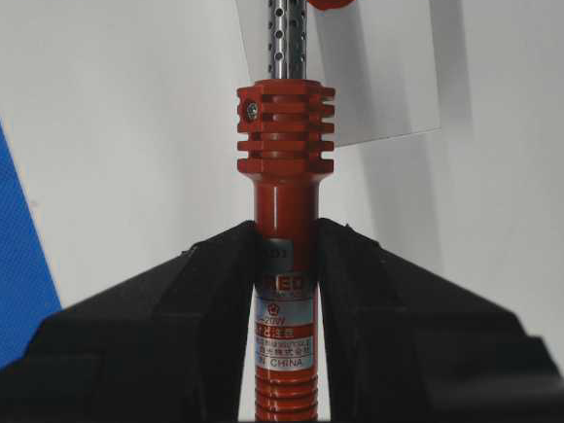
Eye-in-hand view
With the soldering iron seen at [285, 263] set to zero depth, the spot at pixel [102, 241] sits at 67 millimetres.
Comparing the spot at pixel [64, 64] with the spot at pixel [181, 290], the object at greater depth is the spot at pixel [64, 64].
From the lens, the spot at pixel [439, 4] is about 195 millimetres away.
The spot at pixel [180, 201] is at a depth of 216 millimetres.
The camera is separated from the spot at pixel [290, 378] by 154 millimetres.
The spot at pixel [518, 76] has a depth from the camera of 201 millimetres.
